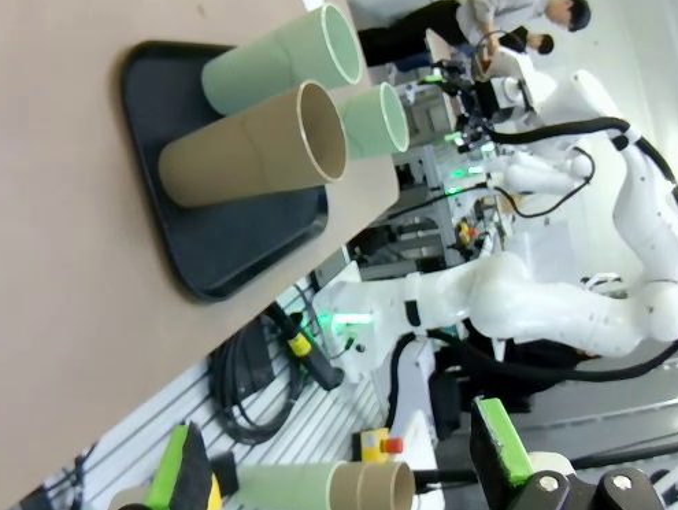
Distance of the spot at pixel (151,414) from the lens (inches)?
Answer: 21.9 inches
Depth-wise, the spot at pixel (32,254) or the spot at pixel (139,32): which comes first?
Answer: the spot at pixel (32,254)
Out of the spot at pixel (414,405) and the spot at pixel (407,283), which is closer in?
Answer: the spot at pixel (407,283)
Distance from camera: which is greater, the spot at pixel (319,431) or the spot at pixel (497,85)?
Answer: the spot at pixel (319,431)
